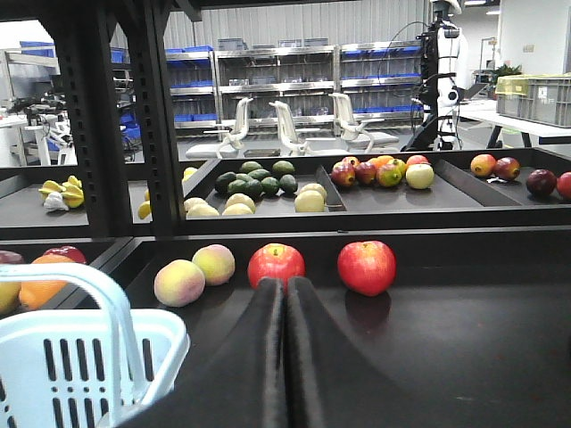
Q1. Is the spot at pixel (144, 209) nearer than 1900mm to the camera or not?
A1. yes

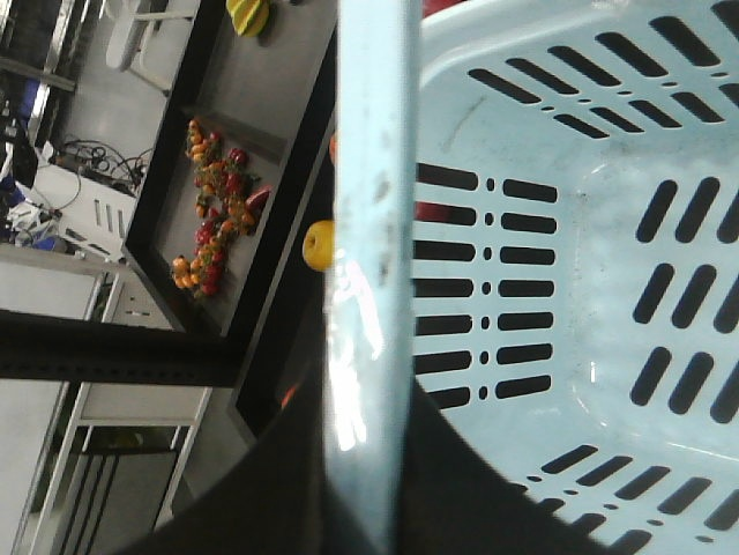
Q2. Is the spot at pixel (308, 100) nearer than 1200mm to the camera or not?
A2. yes

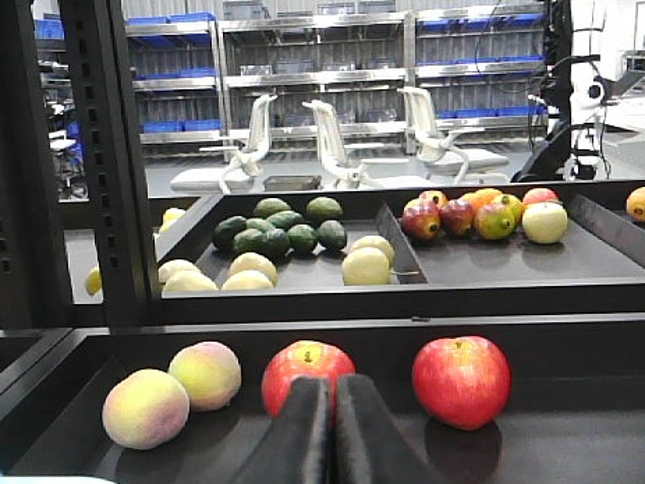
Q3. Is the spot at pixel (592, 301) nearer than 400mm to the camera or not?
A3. no

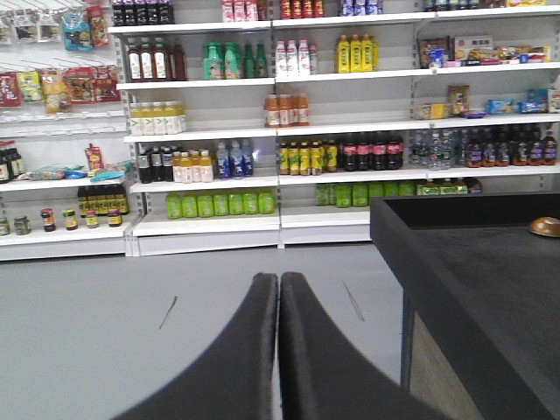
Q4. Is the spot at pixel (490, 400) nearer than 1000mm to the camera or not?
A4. yes

